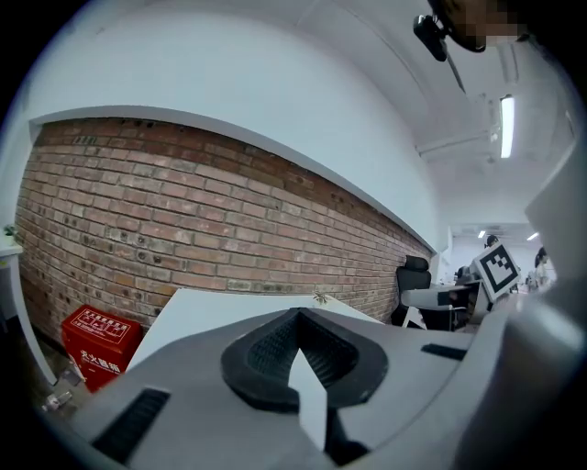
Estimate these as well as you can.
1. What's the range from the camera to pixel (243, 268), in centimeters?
Looks like 58.9cm.
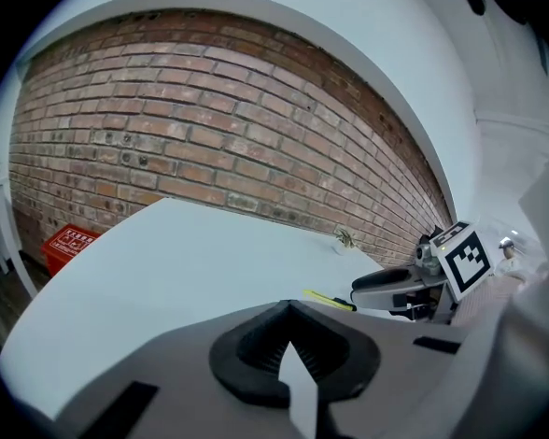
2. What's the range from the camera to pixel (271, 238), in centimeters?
Looks like 39.4cm.
